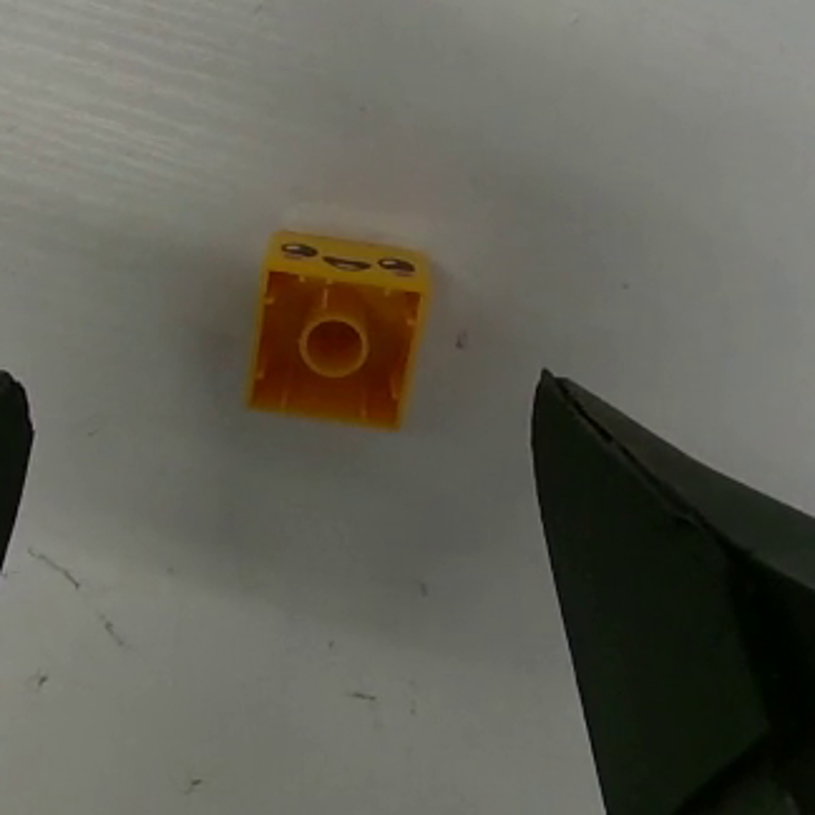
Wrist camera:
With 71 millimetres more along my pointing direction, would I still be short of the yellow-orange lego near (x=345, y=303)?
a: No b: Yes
a: No
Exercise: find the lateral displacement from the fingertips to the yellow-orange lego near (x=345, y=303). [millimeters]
Right: 11 millimetres
